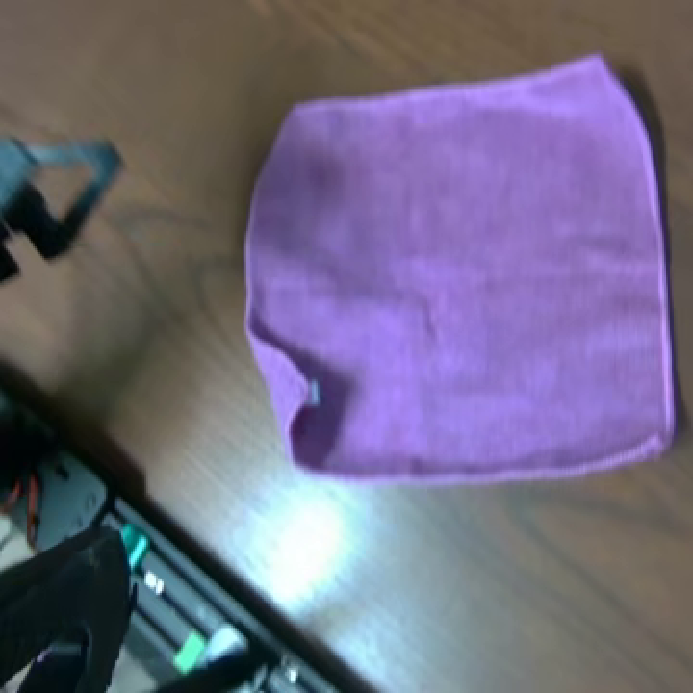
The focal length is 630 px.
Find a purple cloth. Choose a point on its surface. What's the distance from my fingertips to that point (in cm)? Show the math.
Where the fingertips would meet: at (420, 573), depth ≈ 9.5 cm
Purple cloth: at (459, 333), depth ≈ 43.5 cm
Ahead = object depth - fingertip depth = 43.5 - 9.5 = 34.0 cm
Right of the fingertips ≈ 2.6 cm
Down from the fingertips ≈ -4.2 cm
Total distance = √(ahead² + right² + down²) = √(34.0² + 2.6² + (-4.2)²) = 34.4 cm
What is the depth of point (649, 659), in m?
0.369
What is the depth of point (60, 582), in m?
0.078
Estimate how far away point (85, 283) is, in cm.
53.0
